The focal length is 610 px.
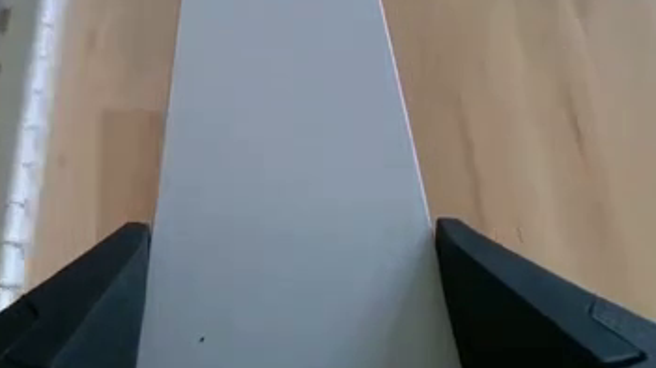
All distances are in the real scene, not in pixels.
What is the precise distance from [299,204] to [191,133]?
24mm

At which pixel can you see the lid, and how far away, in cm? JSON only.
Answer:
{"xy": [279, 90], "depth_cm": 11.6}

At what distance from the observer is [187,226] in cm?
9.7

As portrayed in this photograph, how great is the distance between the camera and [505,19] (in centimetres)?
34.7

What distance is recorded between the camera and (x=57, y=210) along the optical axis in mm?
234

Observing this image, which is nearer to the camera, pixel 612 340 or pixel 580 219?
pixel 612 340

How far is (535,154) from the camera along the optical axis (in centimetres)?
32.6

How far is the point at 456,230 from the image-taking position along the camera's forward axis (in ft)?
0.34

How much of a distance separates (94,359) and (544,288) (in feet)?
0.19

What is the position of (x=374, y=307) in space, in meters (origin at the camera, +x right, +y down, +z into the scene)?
(0.006, 0.018, 0.094)

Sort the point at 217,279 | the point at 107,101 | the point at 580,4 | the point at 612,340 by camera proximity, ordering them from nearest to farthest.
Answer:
the point at 612,340, the point at 217,279, the point at 107,101, the point at 580,4

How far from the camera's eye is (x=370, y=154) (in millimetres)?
111

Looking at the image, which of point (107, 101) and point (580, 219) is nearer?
point (107, 101)

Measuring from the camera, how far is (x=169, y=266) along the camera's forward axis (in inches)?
3.65

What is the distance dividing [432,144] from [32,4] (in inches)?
7.88

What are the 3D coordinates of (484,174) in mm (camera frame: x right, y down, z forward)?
(75, -5, 311)

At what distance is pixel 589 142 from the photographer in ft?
1.12

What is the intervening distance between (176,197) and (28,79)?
184 mm
